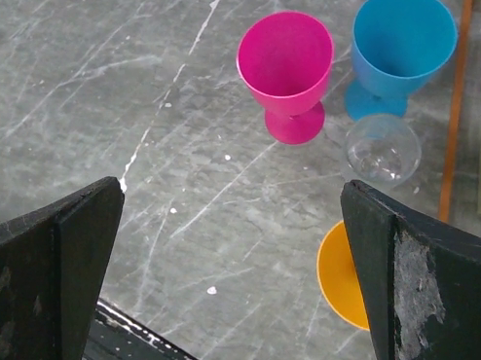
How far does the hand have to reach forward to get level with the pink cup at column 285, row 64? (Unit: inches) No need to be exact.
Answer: About 9 inches.
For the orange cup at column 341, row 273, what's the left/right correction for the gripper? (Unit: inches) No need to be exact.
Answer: Right 3 inches.
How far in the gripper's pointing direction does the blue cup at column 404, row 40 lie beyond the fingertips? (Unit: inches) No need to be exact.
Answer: About 9 inches.
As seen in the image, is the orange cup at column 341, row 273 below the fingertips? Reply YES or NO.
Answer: YES.
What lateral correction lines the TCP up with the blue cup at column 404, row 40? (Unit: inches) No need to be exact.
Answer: Right 6 inches.
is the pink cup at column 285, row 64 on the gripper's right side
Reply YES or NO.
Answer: YES.
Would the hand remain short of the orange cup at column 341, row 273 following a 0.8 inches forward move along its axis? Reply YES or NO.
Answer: YES.
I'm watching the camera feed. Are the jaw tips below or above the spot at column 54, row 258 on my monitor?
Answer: Above.
